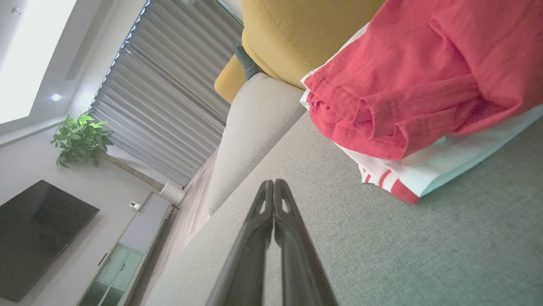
The distance from the camera to the spot at pixel (40, 177) is two hundred forty centimetres.
The z-distance from the camera to the spot at pixel (501, 203) is twelve centimetres.
In the real scene, the spot at pixel (443, 57) and the spot at pixel (389, 194) are separated by ten centimetres, point to point.
The spot at pixel (419, 92) is at a depth of thirteen centimetres.
